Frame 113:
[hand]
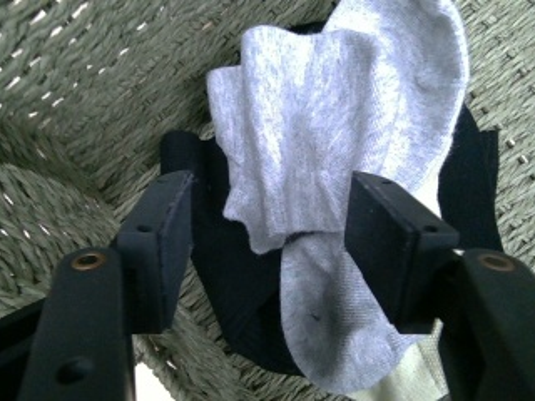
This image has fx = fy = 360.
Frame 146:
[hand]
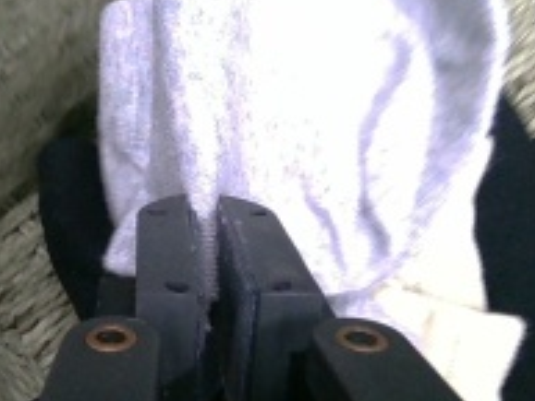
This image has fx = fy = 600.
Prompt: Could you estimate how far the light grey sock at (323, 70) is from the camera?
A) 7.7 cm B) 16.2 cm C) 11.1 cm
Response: B

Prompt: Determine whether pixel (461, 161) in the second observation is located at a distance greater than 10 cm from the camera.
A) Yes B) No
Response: A

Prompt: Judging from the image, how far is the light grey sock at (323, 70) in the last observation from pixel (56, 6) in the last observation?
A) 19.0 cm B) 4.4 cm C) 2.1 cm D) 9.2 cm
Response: D

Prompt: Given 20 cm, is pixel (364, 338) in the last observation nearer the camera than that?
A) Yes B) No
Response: A

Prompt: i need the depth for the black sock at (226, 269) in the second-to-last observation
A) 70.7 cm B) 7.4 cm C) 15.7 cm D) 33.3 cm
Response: C

